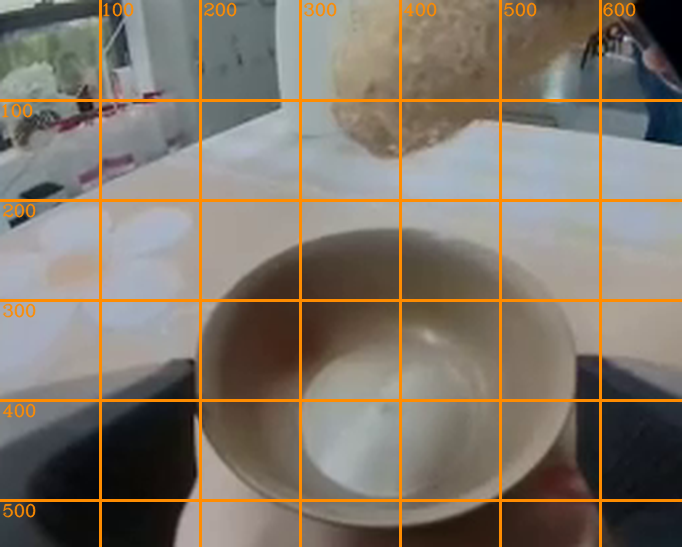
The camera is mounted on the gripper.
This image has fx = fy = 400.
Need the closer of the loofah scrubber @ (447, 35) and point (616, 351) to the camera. Should be the loofah scrubber @ (447, 35).
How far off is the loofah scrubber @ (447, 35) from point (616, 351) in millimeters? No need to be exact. Around 159 mm, point to point.
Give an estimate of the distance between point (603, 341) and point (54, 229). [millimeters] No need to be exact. Best guess: 372 mm.
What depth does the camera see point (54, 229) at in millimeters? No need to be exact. It's about 289 mm away.
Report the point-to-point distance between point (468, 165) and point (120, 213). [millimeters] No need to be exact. approx 293 mm
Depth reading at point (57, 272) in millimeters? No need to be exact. Point (57, 272) sits about 248 mm away.
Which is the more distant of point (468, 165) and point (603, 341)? Point (468, 165) is the farther one.
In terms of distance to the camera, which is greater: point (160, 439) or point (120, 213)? Point (120, 213) is the more distant one.
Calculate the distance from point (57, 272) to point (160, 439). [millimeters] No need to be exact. They're about 225 mm apart.
